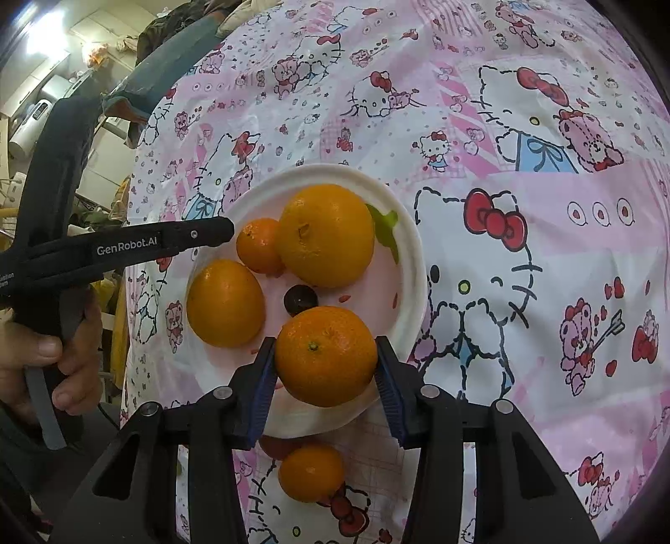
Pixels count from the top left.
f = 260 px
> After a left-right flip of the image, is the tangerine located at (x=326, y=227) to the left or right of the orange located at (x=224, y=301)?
Left
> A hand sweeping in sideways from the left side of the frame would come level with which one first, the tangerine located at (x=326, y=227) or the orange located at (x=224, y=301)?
The orange
